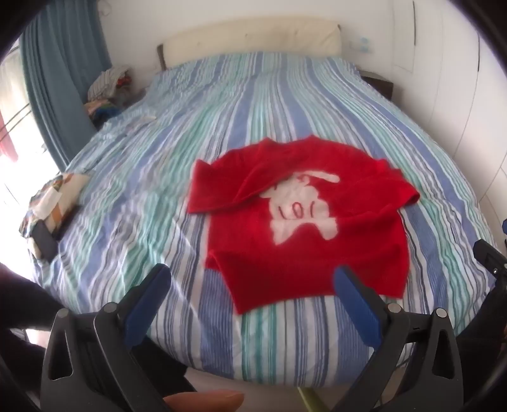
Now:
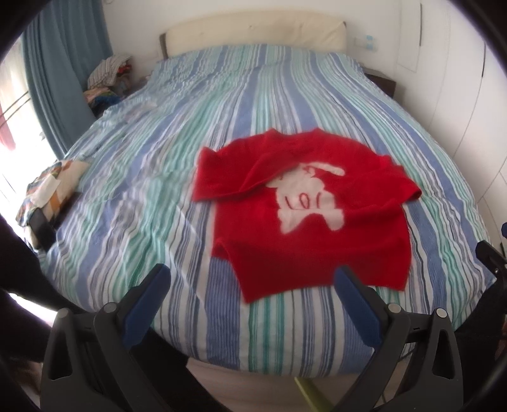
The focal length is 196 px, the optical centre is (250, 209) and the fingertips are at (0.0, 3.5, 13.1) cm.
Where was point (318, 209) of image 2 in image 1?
[312, 218]
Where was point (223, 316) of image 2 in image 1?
[216, 327]
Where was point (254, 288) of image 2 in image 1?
[247, 299]
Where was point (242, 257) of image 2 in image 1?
[234, 269]
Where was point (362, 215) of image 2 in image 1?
[357, 222]
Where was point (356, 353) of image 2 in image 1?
[350, 363]
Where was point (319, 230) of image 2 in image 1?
[312, 239]
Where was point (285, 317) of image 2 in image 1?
[277, 328]
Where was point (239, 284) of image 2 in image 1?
[231, 296]
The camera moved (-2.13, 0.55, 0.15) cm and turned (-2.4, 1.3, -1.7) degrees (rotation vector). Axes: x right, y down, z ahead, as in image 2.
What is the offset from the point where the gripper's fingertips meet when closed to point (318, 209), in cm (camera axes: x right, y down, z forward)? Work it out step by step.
In image 1: (312, 218)
Lens distortion: too large to triangulate
Depth ≈ 34.1 cm
Right of the camera ≈ 12.3 cm
Down from the camera ≈ 0.0 cm
Offset = (right, down, depth) − fingertips = (12.3, 0.0, 34.1) − (0.0, 3.5, 13.1) = (12.3, -3.5, 21.0) cm
Between the fingers? no
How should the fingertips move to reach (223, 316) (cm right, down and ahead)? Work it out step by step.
In image 1: (216, 327)
Lens distortion: too large to triangulate
Depth ≈ 25.0 cm
Right of the camera ≈ -3.9 cm
Down from the camera ≈ 15.3 cm
Offset = (right, down, depth) − fingertips = (-3.9, 15.3, 25.0) − (0.0, 3.5, 13.1) = (-3.9, 11.8, 11.9) cm
Between the fingers? no
